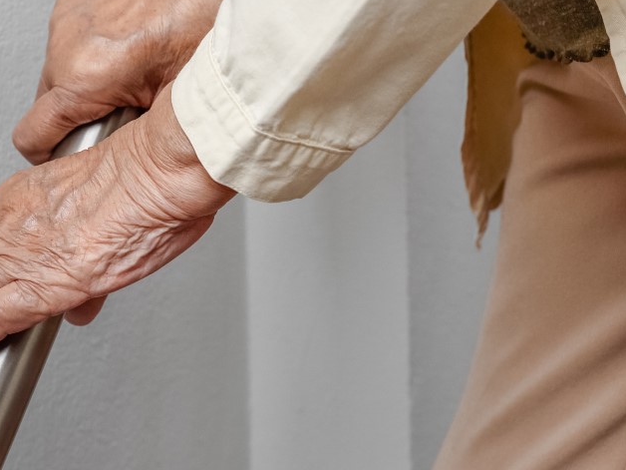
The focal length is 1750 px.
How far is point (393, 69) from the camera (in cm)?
103.5
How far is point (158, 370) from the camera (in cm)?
160.6
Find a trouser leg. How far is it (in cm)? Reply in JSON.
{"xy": [574, 356], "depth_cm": 134.1}
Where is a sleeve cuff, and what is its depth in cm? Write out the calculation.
Location: (244, 138)
Opposite edges: (173, 82), (309, 192)
Size in the image = √((309 - 173)² + (192 - 82)²) = 175 px
Real size ≈ 10.6 cm
Distance = focal length × real size / size in the image = 1750 × 10.6 / 175 = 106.0 cm
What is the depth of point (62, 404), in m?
1.456
